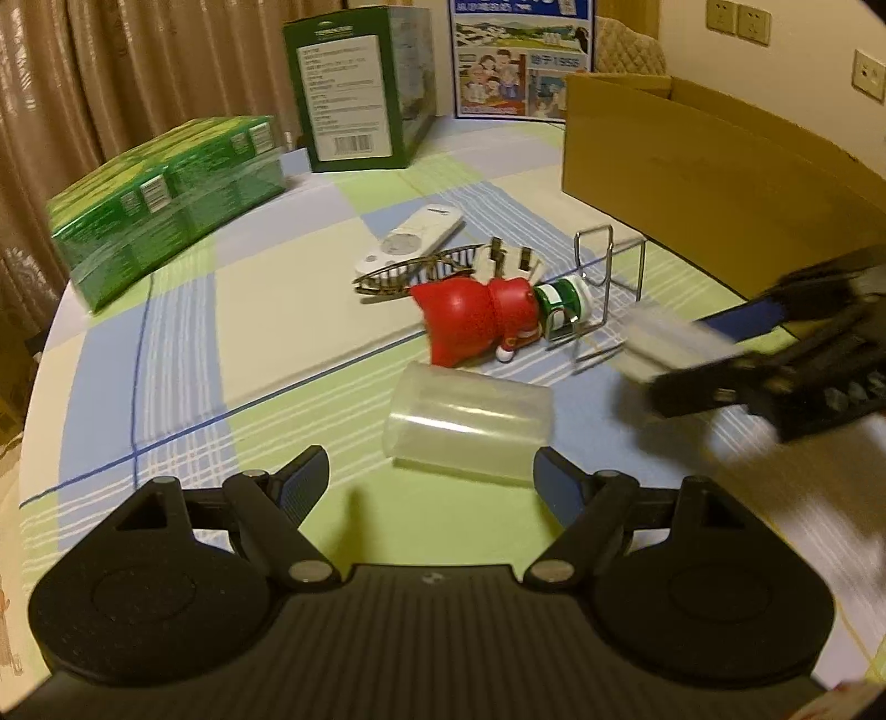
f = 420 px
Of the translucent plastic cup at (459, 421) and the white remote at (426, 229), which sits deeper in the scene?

The white remote.

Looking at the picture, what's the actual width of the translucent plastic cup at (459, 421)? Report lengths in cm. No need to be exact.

5 cm.

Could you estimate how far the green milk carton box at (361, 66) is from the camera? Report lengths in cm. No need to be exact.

36 cm.

